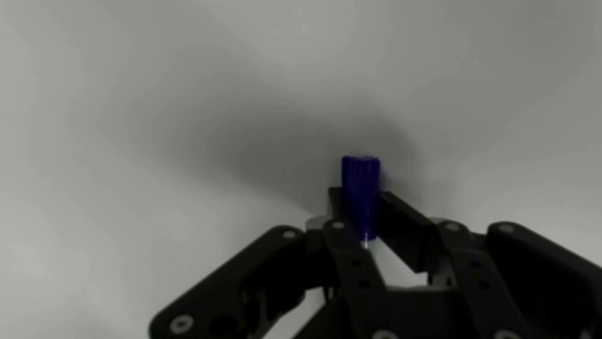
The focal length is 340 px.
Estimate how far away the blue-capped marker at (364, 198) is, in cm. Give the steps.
Actual size: about 1.6 cm
Endpoints: (342, 198), (377, 199)
Size in the image = sqrt((377 - 342)^2 + (199 - 198)^2) = 35 px
Distance from the camera = focal length * actual size / size in the image = 340 * 1.6 / 35 = 15.5 cm
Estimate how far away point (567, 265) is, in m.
0.10
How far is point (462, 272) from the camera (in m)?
0.09
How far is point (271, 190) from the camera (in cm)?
17.4
